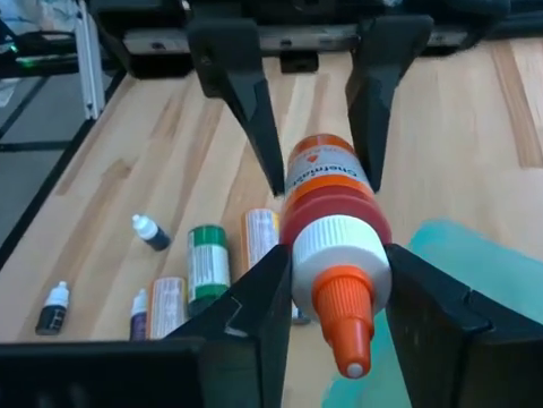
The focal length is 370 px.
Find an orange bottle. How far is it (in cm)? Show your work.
Pixel: (335, 226)
Opposite edges: (292, 256), (385, 256)
Size in the image = 385 - 292 = 93 px
True size: about 2.4 cm
Distance from the camera = focal length * true size / size in the image = 370 * 2.4 / 93 = 9.5 cm
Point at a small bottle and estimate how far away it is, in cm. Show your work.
Pixel: (151, 234)
Opposite edges: (134, 215), (166, 247)
Size in the image = sqrt((166 - 134)^2 + (247 - 215)^2) = 45 px
True size: about 4.4 cm
Distance from the camera = focal length * true size / size in the image = 370 * 4.4 / 45 = 36.2 cm
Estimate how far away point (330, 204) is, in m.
0.107
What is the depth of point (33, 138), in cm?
209.7
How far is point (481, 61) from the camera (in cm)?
45.1
